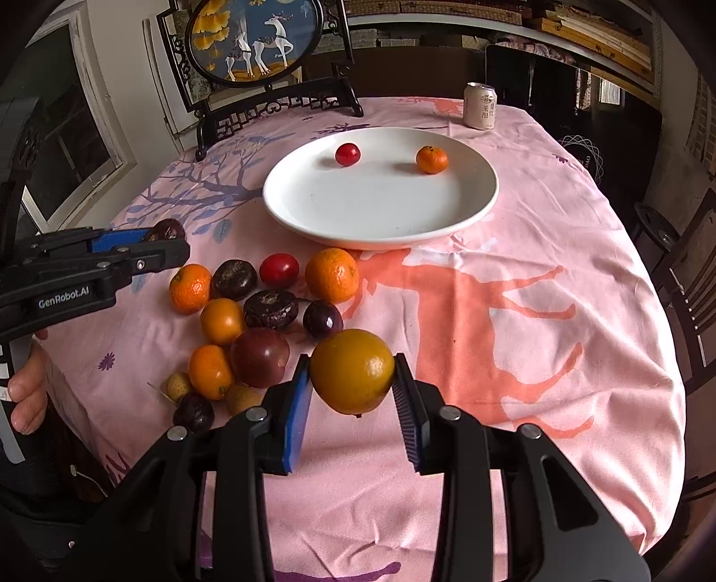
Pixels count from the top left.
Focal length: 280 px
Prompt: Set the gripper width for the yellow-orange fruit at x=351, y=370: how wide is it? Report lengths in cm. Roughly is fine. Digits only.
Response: 3

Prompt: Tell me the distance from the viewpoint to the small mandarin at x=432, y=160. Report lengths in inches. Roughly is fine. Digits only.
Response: 11

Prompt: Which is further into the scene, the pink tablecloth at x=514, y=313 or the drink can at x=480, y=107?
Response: drink can

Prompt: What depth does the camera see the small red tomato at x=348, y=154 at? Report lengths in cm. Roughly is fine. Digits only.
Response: 32

